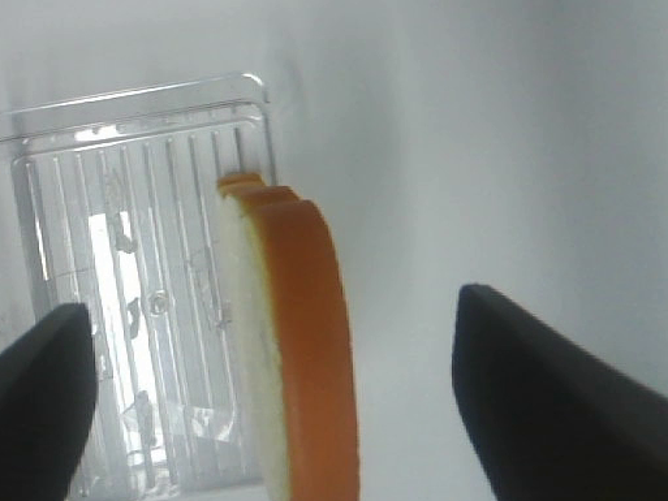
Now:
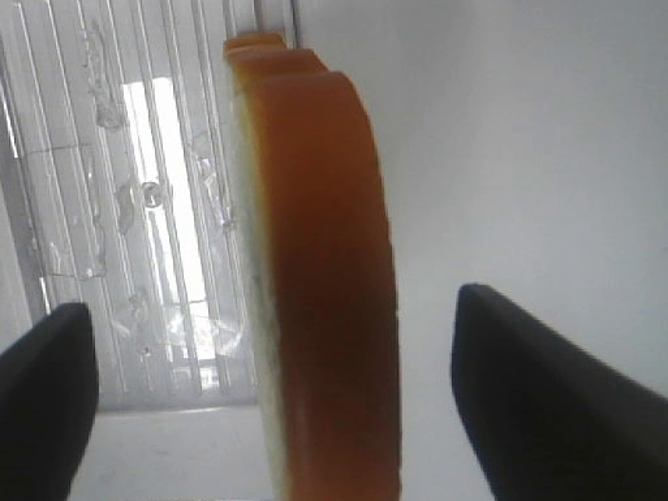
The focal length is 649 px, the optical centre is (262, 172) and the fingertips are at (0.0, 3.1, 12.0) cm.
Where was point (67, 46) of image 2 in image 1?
[92, 189]
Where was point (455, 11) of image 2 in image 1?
[388, 151]
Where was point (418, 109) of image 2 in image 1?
[366, 226]
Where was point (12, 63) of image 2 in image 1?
[47, 203]
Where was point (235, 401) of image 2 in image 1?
[229, 483]
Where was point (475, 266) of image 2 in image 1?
[414, 350]
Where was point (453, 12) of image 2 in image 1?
[387, 152]
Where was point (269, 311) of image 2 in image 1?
[271, 349]
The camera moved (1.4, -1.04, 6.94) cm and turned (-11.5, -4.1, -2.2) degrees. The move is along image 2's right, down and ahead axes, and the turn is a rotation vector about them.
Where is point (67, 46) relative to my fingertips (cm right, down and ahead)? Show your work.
Same point in image 1: (92, 189)
Lens distortion: small
With the camera's turn undone = (92, 189) rotated by (11.5, 4.1, 2.2) degrees = (141, 53)
Parallax in x = 141 - 67 = 74 px
Pixels from centre = 141 - 262 = -121 px
Depth = (focal length * move right - pixels from centre * move ahead) / parallax = (649 * 1.4 - (-121) * 6.94) / 74 = (908.6 - (-839.74)) / 74 = 1748.34 / 74 = 23.6 cm
Right of the camera = (x - centre x) * depth / focal length = (67 - 262) * 23.6 / 649 = -7.1 cm
Down from the camera = (y - centre y) * depth / focal length = (46 - 172) * 23.6 / 649 = -4.6 cm
Offset = (right, down, depth) - fingertips = (-7.1, -4.6, 23.6) - (0.0, 3.1, 12.0) = (-7.1, -7.7, 11.6) cm
Would closing now pinch that exact spot? no
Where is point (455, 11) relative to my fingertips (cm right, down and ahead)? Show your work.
Same point in image 1: (388, 151)
Lens distortion: small, but the point shifts too little to triangulate reliably
Depth by eye ~ 22.0 cm
Right of the camera = (x - centre x) * depth / focal length = (455 - 262) * 22.0 / 649 = 6.5 cm
Down from the camera = (y - centre y) * depth / focal length = (11 - 172) * 22.0 / 649 = -5.5 cm
Offset = (right, down, depth) - fingertips = (6.5, -5.5, 22.0) - (0.0, 3.1, 12.0) = (6.5, -8.6, 10.0) cm
Would closing now pinch that exact spot? no
